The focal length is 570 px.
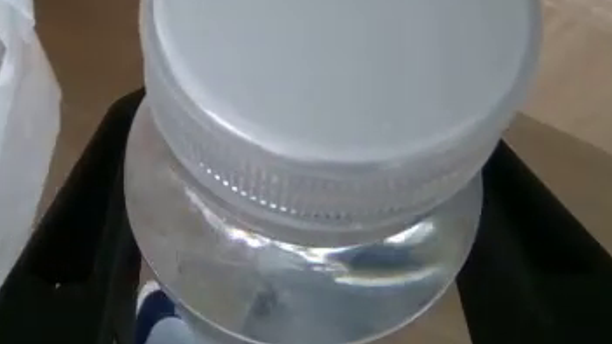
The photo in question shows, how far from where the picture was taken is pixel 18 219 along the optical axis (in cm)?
30.6

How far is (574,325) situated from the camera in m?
0.077

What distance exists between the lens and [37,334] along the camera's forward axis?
0.071 meters

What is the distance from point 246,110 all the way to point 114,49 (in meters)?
0.411

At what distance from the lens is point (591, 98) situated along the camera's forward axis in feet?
1.574

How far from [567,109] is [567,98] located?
0.53 inches

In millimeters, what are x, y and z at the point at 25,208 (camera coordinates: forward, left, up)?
(313, 162, -21)

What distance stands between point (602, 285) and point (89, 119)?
0.382 m

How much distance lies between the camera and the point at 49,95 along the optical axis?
320 millimetres

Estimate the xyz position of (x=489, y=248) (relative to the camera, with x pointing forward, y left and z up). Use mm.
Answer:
(95, -28, -12)

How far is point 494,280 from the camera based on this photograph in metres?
0.093

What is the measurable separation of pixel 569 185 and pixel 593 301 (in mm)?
463

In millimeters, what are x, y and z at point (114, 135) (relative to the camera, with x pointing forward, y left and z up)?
(100, 35, 7)

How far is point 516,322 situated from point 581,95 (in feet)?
1.460

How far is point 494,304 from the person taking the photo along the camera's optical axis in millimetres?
94

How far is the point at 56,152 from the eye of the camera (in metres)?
0.387

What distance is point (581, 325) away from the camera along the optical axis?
0.252 ft
